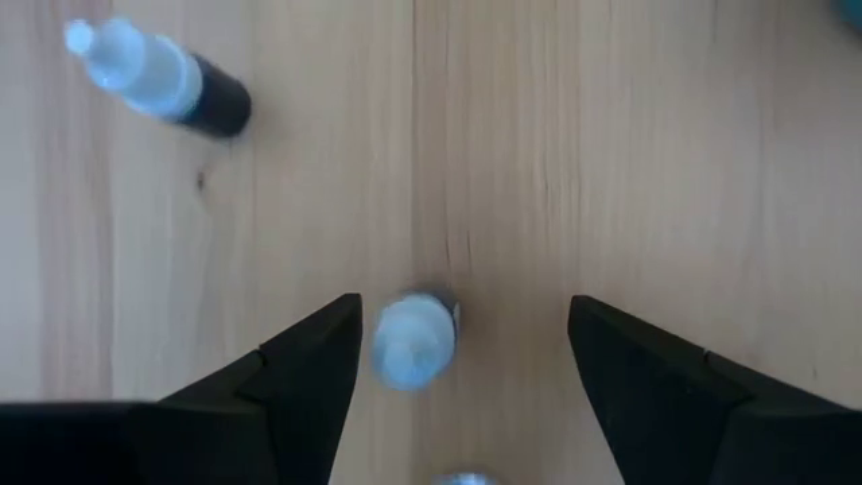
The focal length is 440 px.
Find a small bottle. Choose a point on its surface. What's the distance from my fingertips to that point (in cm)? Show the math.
Where the fingertips would meet: at (471, 315), depth ≈ 10.9 cm
Small bottle: at (166, 81), depth ≈ 9.8 cm
Forward = object depth - fingertip depth = 9.8 - 10.9 = -1.1 cm
Right of the fingertips ≈ -7.0 cm
Down from the fingertips ≈ -5.4 cm
Straight-line distance = √(forward² + right² + down²) = √((-1.1)² + (-7.0)² + (-5.4)²) = 8.9 cm
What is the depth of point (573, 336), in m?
0.105
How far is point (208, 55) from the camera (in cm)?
13.2
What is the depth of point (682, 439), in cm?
6.6
